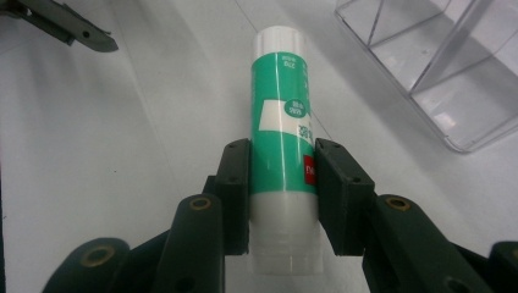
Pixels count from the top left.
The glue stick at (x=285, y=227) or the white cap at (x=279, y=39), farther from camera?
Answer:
The white cap
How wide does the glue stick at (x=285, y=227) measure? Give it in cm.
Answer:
2 cm
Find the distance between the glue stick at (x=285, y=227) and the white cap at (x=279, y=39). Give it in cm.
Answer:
7 cm
